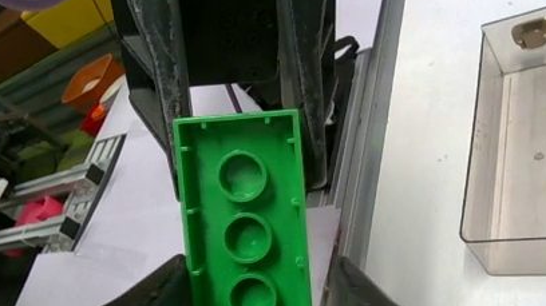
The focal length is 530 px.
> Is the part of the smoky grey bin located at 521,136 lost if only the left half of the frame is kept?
yes
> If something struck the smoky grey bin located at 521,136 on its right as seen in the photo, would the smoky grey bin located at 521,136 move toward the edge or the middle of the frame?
the middle
